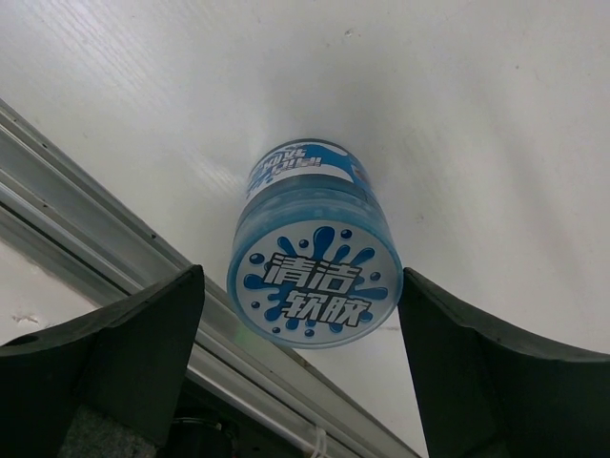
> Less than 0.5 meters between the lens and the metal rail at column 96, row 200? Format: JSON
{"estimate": true}
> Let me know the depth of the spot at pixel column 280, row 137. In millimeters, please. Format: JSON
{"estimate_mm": 175}
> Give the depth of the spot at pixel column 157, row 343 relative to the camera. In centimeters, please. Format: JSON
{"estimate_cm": 10.5}
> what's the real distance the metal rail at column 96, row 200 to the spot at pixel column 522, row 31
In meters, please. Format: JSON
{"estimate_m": 0.214}
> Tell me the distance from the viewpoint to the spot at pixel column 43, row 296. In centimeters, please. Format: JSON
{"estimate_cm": 21.0}
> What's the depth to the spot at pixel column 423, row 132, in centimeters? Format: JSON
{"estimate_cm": 17.7}
